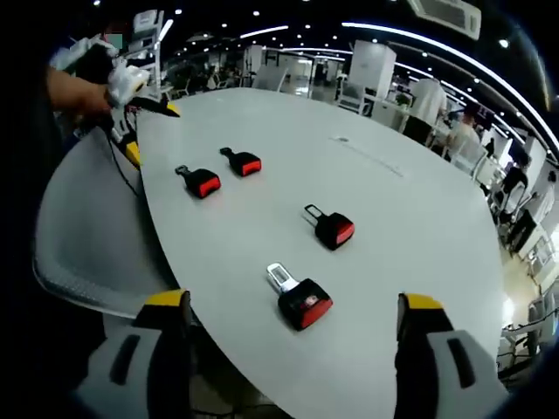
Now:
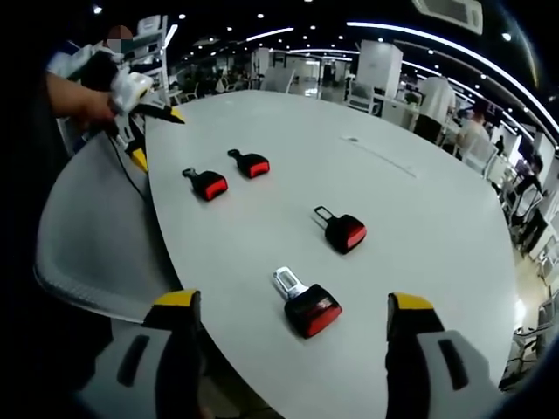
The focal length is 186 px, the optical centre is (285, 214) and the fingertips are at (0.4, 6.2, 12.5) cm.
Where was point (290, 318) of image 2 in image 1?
[284, 311]
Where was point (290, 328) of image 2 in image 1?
[284, 321]
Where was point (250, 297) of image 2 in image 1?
[244, 292]
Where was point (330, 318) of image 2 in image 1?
[322, 310]
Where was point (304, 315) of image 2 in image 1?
[298, 308]
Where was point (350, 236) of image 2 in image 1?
[339, 234]
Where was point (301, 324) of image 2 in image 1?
[295, 317]
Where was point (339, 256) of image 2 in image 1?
[328, 252]
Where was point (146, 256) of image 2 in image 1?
[140, 251]
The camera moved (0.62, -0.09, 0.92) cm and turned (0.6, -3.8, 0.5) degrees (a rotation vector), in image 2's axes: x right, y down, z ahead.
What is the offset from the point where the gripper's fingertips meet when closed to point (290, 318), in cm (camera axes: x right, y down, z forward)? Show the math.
In image 1: (284, 311)
Lens distortion: too large to triangulate
Depth ≈ 17.9 cm
Right of the camera ≈ 0.5 cm
Down from the camera ≈ 11.3 cm
Offset = (right, down, depth) - fingertips = (0.5, 11.3, 17.9) - (0.4, 6.2, 12.5) = (0.1, 5.1, 5.4) cm
If I closed now, would that point be between the fingertips? no
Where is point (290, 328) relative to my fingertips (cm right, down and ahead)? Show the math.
In image 1: (284, 321)
Lens distortion: too large to triangulate
Depth ≈ 17.8 cm
Right of the camera ≈ 0.6 cm
Down from the camera ≈ 12.7 cm
Offset = (right, down, depth) - fingertips = (0.6, 12.7, 17.8) - (0.4, 6.2, 12.5) = (0.2, 6.5, 5.3) cm
If I closed now, would that point be between the fingertips? no
